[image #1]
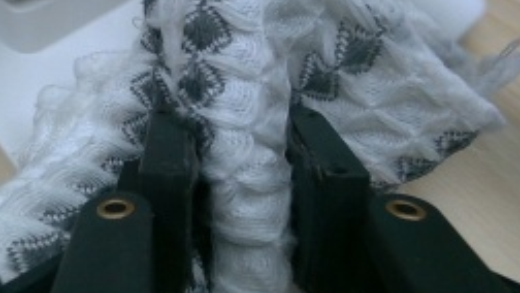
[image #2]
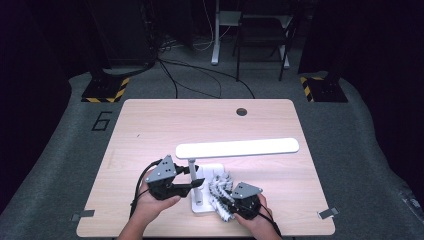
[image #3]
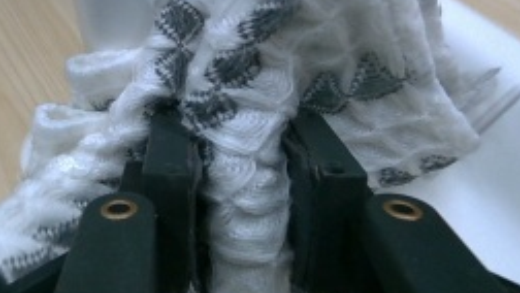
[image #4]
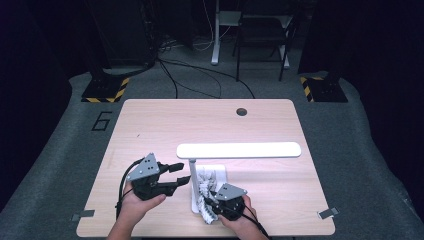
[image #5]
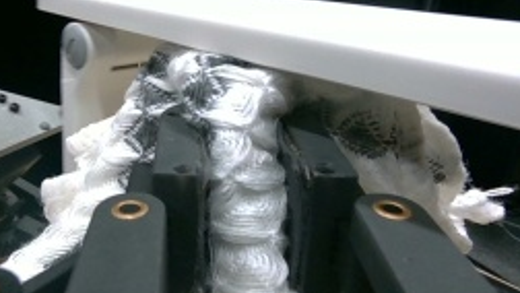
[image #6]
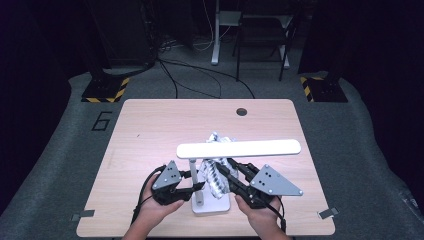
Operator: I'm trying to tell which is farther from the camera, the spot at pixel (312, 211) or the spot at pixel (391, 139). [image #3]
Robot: the spot at pixel (391, 139)
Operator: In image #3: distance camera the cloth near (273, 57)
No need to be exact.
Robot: 3 inches
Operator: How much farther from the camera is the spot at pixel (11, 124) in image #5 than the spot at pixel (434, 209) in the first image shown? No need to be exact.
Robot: 4 inches
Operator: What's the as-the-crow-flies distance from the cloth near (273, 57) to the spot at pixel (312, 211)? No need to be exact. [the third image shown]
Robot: 1 inch
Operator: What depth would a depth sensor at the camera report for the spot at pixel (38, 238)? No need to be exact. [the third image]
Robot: 3 inches
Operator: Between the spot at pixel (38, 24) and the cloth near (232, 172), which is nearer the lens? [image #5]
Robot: the cloth near (232, 172)
